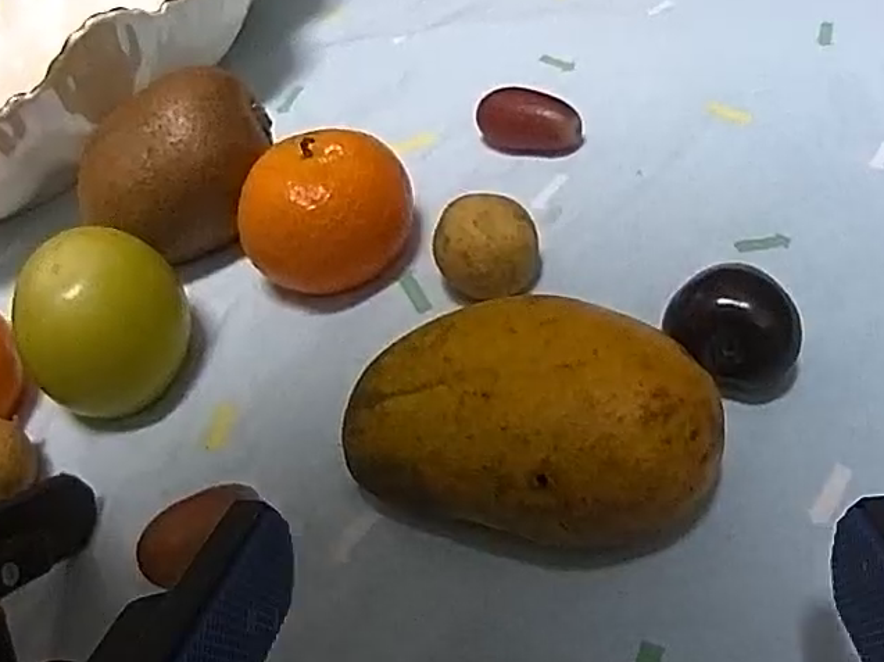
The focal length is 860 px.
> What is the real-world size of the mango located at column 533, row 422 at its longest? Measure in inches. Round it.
3in
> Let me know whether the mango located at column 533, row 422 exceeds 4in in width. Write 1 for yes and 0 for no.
0
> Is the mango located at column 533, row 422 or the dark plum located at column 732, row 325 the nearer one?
the mango
